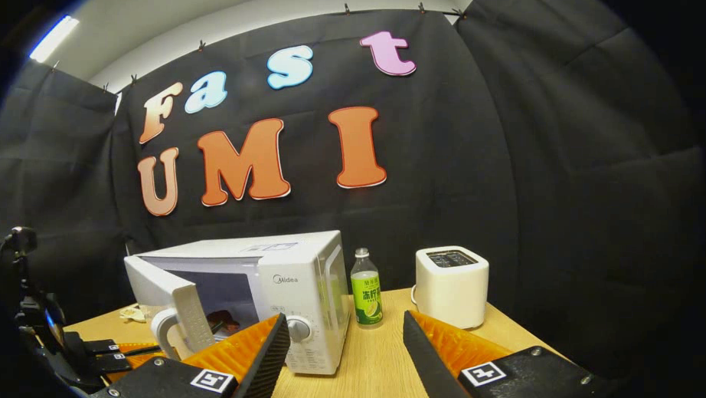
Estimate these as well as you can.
**Tell me the distance from the camera to the spot at (191, 111). I need it in mm. A rough figure will do.**
778mm

**Work out how far the white boxy microwave oven near (276, 286) is from the spot at (194, 106). I need it in mm. A rough figure will do.**
931mm

**Work out how far the spot at (454, 119) is from the white toaster near (451, 284). I need it in mm. A rough figure will do.**
616mm

**i need the depth for the light wooden table near (376, 386)
I need it in mm. A rough figure will do.**
264mm

**Which is farther away in this picture, the white boxy microwave oven near (276, 286) or the spot at (308, 41)?**
The spot at (308, 41)

**What is the depth value of the white toaster near (451, 284)? I need it in mm. A rough figure will do.**
363mm

**Estimate the camera's range to the spot at (194, 106). I need it in mm. A rough figure will do.**
778mm

**Does the gap between the lens and the spot at (454, 119) exceed 300mm?**
Yes

